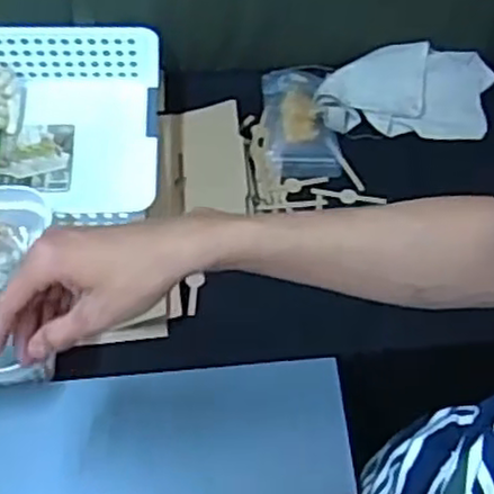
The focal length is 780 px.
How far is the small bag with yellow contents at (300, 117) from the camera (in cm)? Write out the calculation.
Edges: (292, 68), (306, 179)
Physical span ≈ 13.6 cm
Span in pixels = √((306 - 292)² + (179 - 68)²) = 112 px
Depth = focal length · physical span / span in pixels = 780 · 13.6 / 112 = 94.7 cm
